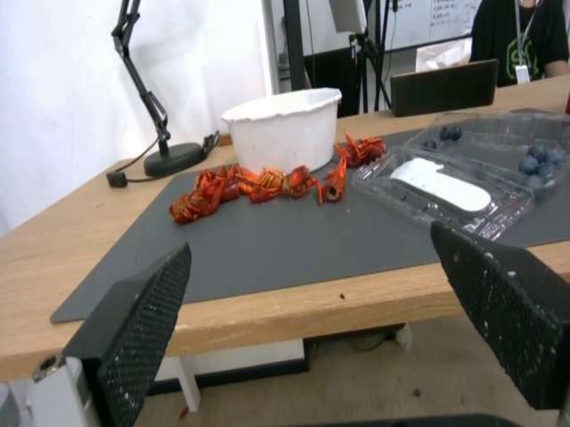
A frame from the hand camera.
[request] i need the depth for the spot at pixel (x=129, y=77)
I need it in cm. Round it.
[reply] Approximately 82 cm.
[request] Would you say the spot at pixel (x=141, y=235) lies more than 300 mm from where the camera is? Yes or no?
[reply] yes
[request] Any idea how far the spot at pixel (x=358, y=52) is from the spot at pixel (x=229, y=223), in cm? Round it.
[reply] 195 cm or so.
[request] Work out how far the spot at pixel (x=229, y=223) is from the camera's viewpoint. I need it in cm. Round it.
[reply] Maybe 41 cm.
